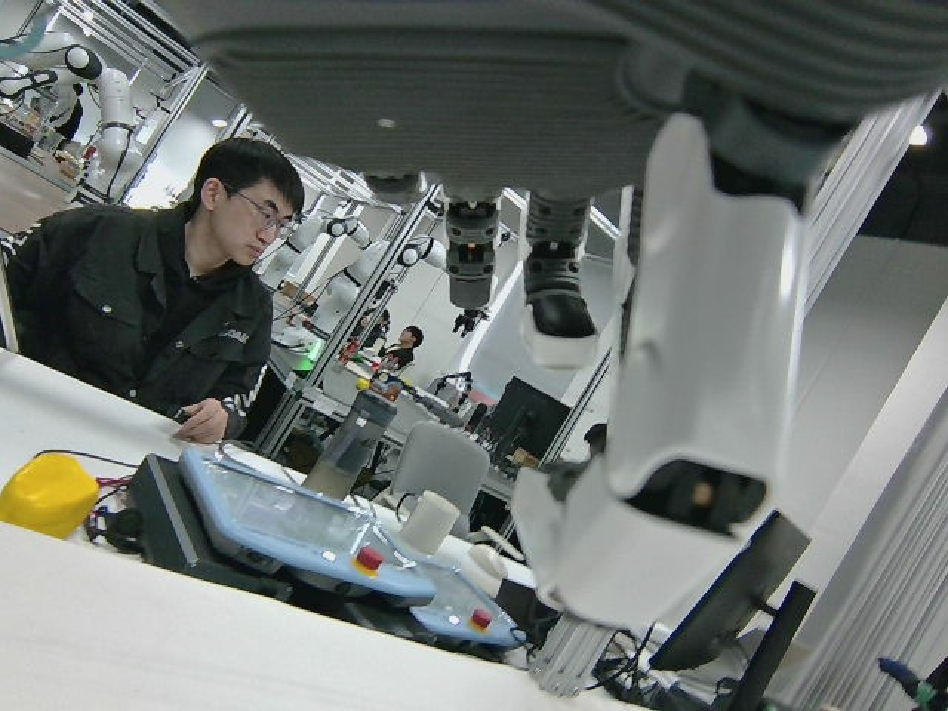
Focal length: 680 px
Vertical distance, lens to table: 29.2cm
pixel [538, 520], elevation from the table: 27.3cm
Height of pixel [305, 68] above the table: 30.9cm
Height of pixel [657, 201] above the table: 31.9cm
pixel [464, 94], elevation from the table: 31.8cm
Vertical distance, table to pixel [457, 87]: 31.8cm
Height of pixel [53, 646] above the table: 0.0cm
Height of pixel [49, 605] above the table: 0.0cm
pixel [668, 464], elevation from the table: 29.2cm
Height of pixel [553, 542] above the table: 27.2cm
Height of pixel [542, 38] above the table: 32.5cm
